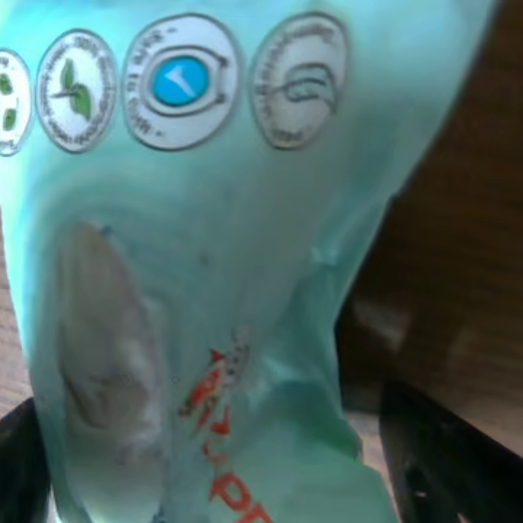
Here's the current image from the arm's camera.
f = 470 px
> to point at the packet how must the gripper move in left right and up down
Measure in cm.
0.1cm right, 6.2cm up.
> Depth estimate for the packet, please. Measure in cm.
~5.8cm.
